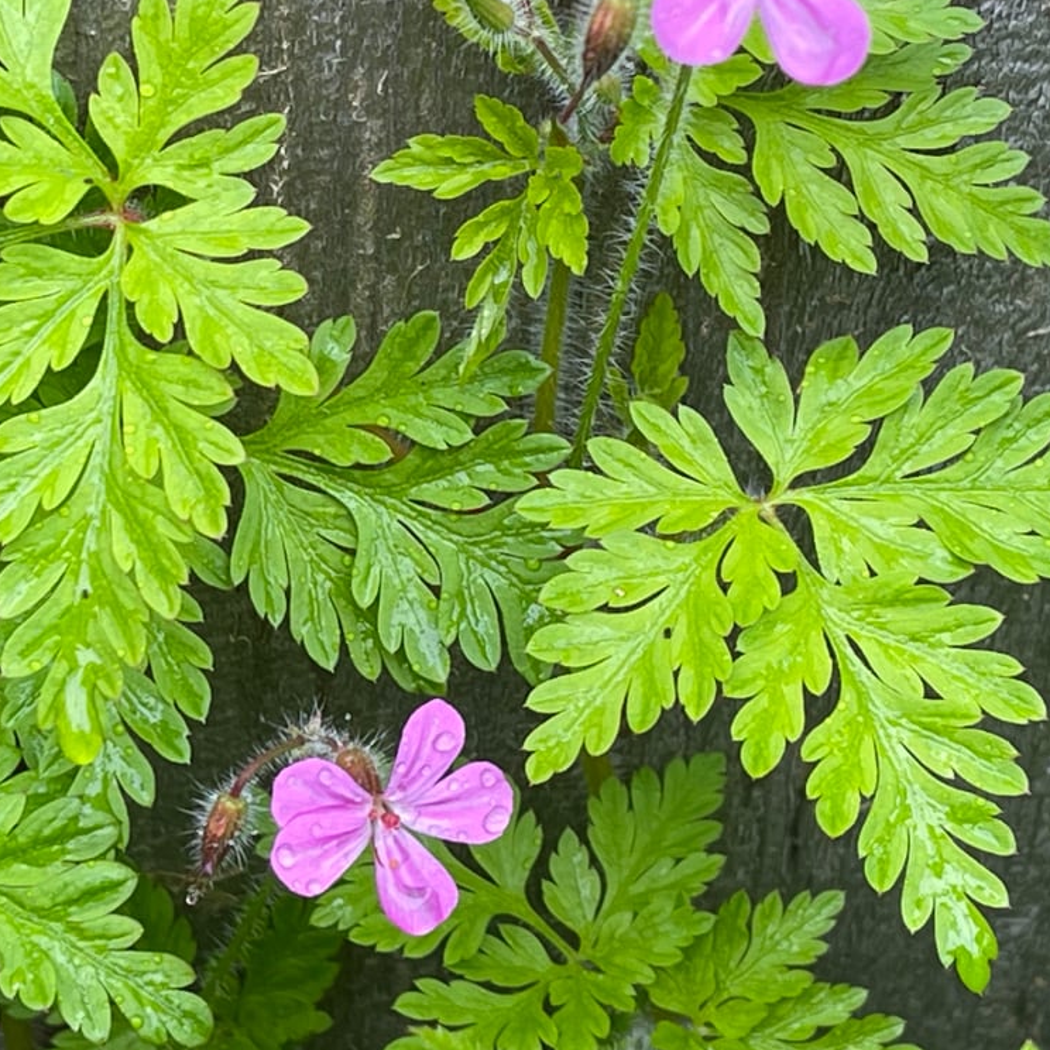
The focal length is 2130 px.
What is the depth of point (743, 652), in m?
0.15
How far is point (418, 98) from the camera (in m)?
0.17
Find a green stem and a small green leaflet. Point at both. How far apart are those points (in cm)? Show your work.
Green stem: at (627, 271), depth: about 16.1 cm
Small green leaflet: at (833, 594), depth: about 15.4 cm
Offset across the image: about 2.7 cm
Depth offset = 16.1 - 15.4 = 0.7 cm
Straight-line distance = sqrt(offset across the image^2 + depth offset^2) = sqrt(2.7^2 + 0.7^2) = 2.8 cm
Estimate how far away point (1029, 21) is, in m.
0.17
